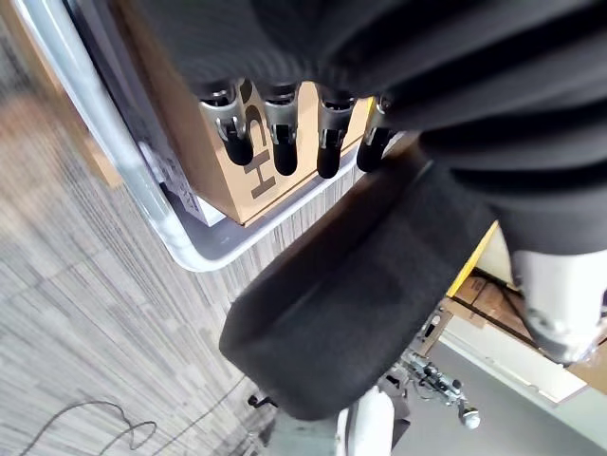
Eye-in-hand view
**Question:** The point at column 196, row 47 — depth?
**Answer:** Roughly 0.075 meters.

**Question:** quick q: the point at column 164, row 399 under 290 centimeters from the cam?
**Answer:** Yep

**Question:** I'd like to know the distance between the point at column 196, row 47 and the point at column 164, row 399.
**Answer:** roughly 1.673 meters

